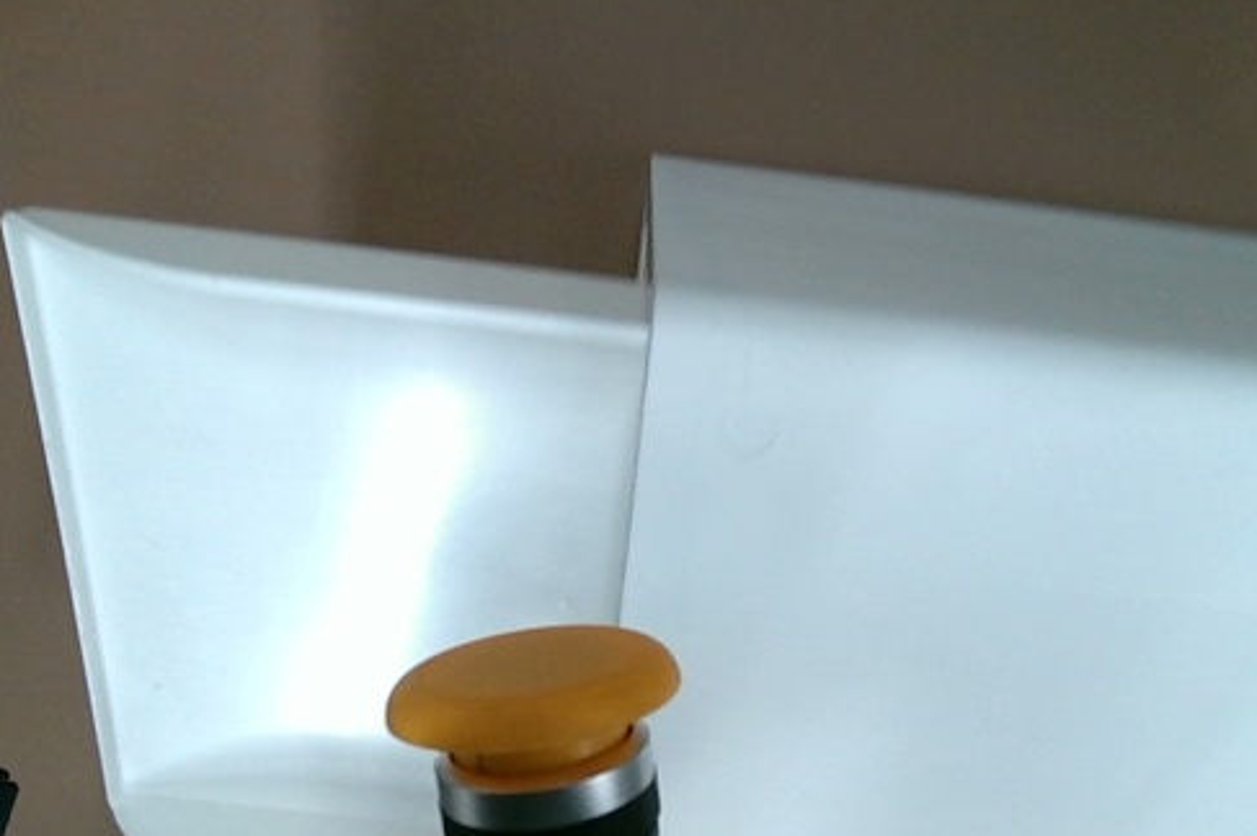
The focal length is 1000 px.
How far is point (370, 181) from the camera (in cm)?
51.7
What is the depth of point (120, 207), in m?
0.522
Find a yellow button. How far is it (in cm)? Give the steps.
Location: (522, 705)
Edge pixels: (388, 722), (675, 690)
Size in the image = sqrt((675 - 388)^2 + (722 - 690)^2) = 289 px
True size: about 3.7 cm
Distance from the camera = focal length * true size / size in the image = 1000 * 3.7 / 289 = 12.8 cm
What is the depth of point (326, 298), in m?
0.272
